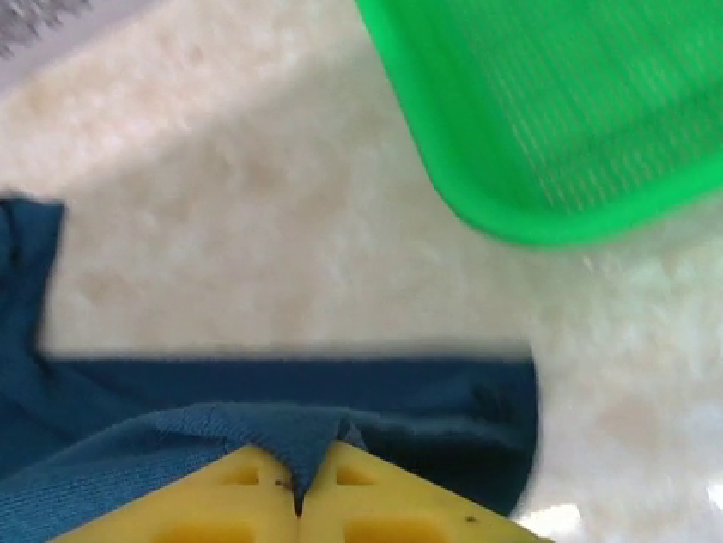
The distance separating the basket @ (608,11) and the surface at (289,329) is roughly 28.8 centimetres.
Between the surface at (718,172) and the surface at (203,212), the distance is 33.9 centimetres.
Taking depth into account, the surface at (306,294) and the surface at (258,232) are 6.3 centimetres apart.
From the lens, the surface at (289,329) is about 45.0 centimetres away.
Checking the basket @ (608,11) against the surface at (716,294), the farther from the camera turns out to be the basket @ (608,11).
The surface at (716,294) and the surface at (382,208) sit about 19.6 centimetres from each other.
